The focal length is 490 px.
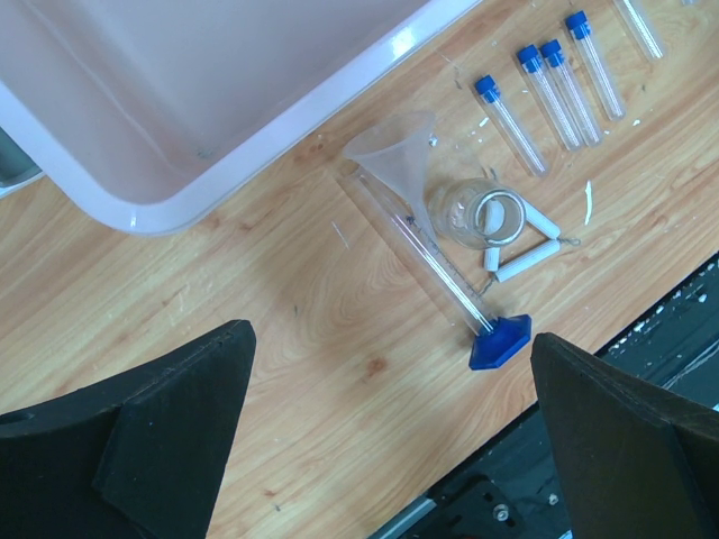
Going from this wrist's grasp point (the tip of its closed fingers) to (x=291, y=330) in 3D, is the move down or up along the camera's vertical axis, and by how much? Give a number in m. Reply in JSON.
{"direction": "down", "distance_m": 0.025}

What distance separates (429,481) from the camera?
397mm

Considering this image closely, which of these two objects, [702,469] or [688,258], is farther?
[688,258]

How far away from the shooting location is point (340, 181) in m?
0.343

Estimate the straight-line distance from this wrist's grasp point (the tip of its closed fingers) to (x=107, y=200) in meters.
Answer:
0.122

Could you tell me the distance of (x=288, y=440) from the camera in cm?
37.5

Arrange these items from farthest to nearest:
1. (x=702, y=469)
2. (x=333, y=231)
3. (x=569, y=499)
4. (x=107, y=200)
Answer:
(x=333, y=231) → (x=107, y=200) → (x=569, y=499) → (x=702, y=469)

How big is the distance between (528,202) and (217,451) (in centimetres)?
30.5

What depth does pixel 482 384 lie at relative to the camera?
0.386m

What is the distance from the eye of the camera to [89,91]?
0.831 feet

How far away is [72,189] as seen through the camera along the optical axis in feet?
0.616

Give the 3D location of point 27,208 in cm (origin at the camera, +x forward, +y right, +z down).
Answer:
(32.2, -21.1, -3.9)

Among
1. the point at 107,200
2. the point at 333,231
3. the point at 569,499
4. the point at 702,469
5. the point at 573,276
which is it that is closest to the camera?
the point at 702,469

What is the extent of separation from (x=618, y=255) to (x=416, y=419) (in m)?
0.211

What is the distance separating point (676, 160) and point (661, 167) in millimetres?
15

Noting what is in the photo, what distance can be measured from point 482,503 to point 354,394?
151 mm

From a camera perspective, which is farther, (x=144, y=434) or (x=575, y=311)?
(x=575, y=311)

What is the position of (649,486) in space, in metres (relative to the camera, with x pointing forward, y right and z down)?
(0.076, 0.048, 0.036)

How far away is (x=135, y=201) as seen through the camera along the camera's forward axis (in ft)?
0.643

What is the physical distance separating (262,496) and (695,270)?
40.7 cm

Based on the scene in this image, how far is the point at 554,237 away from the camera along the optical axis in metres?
0.362

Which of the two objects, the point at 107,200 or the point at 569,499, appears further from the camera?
the point at 107,200

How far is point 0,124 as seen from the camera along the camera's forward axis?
181 millimetres

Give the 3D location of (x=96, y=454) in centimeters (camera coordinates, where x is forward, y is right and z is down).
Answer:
(7.5, -4.0, 2.8)

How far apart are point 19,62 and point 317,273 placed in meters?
0.203

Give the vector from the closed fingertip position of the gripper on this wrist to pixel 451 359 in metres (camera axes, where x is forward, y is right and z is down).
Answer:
(0.230, 0.063, 0.051)

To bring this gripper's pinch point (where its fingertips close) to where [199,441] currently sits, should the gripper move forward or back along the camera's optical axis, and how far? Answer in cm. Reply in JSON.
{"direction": "back", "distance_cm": 3.7}
